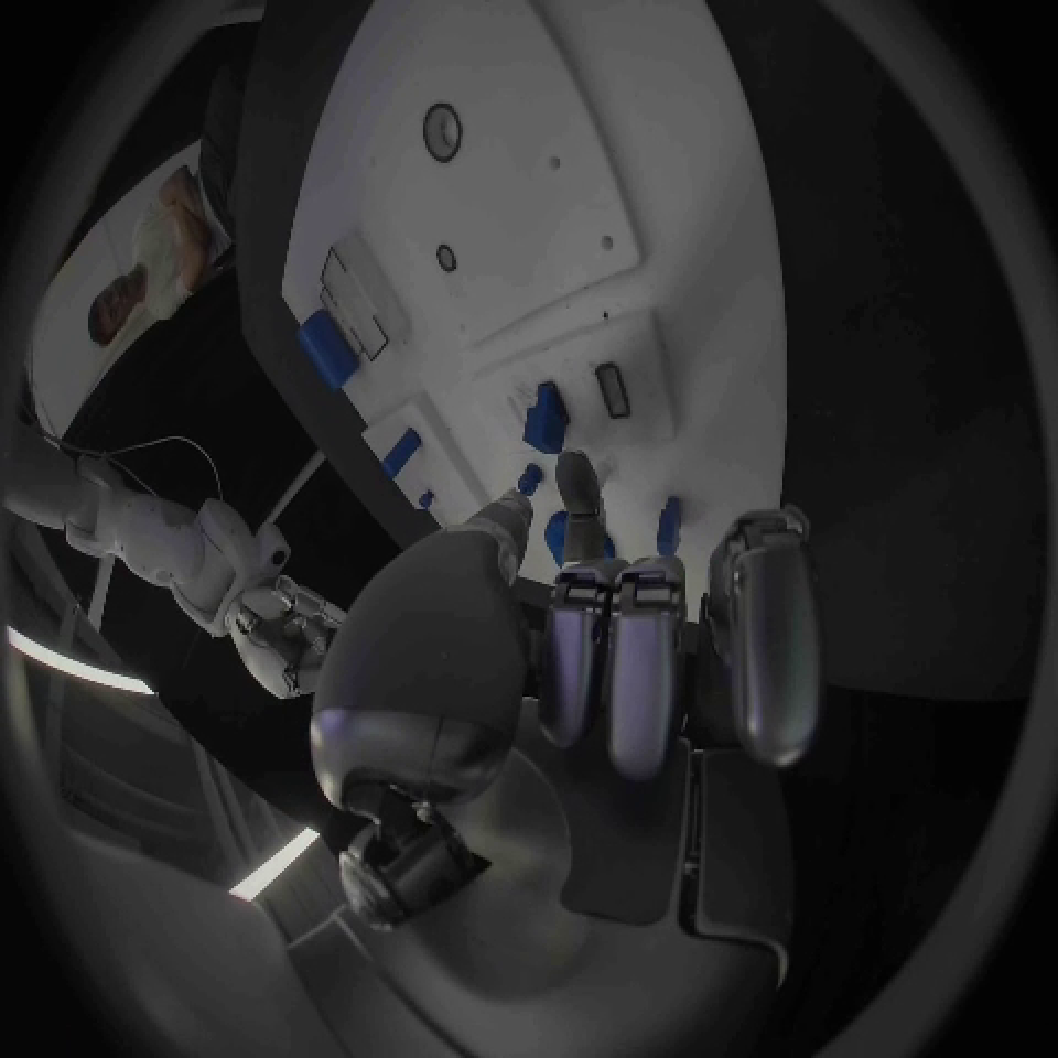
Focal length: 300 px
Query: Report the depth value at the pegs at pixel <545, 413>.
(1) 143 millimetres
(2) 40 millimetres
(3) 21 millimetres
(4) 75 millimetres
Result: 1
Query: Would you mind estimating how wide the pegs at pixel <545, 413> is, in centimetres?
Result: 2.1 centimetres
